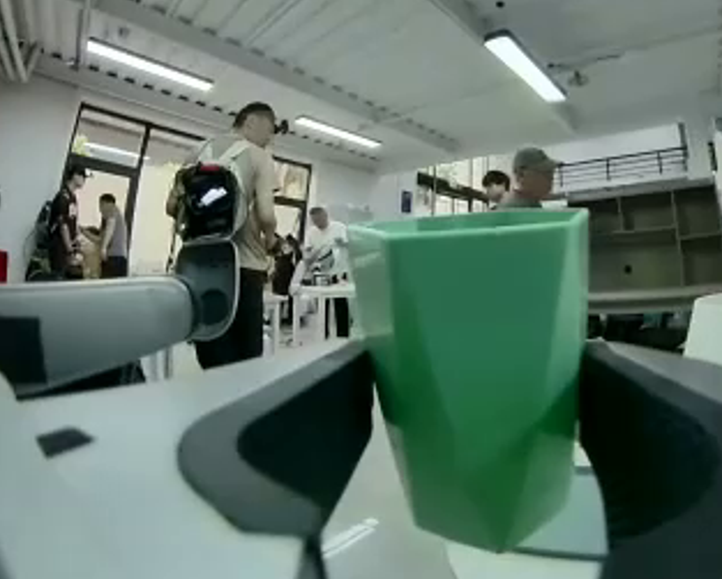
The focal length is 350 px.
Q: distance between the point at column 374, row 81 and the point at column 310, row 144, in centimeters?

about 232 centimeters

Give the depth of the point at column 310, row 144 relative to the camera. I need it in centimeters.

about 539 centimeters

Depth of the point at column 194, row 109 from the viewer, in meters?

about 4.41 meters

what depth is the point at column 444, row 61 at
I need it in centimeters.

about 268 centimeters

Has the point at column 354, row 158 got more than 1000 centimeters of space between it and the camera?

nope

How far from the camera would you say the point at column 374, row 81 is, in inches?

about 129 inches

